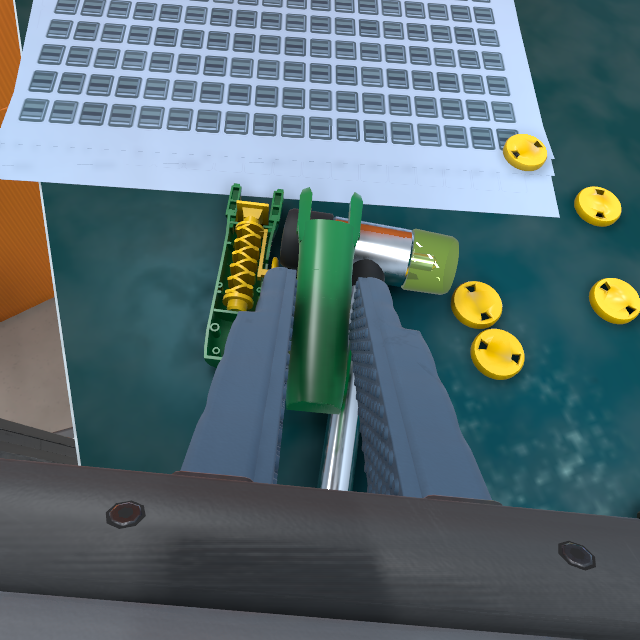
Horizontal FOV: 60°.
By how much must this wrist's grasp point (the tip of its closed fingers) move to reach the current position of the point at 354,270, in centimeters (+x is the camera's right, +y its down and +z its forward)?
(1.4, -1.6, 4.3)

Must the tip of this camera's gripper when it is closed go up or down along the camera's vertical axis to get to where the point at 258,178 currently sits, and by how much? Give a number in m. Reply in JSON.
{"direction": "up", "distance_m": 0.069}

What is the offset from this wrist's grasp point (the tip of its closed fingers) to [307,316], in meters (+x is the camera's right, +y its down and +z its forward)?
(-0.006, 0.005, -0.004)

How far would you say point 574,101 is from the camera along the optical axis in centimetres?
34.4

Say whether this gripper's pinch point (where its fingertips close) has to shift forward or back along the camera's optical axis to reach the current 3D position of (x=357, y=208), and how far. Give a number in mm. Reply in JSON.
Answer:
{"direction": "forward", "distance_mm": 24}

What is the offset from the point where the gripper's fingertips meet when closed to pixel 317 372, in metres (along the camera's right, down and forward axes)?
(-0.002, 0.025, -0.015)

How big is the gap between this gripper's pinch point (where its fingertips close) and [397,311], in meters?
0.070

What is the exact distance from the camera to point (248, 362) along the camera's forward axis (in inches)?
5.19

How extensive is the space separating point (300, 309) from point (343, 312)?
0.016m

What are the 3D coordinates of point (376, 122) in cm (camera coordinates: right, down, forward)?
(3.3, -11.5, 32.1)

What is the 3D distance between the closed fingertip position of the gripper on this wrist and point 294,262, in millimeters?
54

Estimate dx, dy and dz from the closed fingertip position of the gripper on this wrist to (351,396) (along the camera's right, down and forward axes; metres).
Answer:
(0.012, 0.038, 0.018)

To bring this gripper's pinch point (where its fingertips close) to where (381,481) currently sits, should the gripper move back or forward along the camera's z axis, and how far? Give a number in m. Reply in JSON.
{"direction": "back", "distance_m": 0.092}

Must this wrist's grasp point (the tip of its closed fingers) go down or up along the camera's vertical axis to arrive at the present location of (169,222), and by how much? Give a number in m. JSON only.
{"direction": "up", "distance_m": 0.043}

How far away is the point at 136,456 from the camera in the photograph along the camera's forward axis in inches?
8.97

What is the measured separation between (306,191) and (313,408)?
0.315ft

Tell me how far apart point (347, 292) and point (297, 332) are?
2.6 centimetres

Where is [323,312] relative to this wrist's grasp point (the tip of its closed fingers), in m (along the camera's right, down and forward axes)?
(0.000, 0.004, -0.004)

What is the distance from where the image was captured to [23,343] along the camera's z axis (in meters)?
1.030

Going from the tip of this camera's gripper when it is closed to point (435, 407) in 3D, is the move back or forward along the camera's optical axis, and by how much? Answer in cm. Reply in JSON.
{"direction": "back", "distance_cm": 8.5}
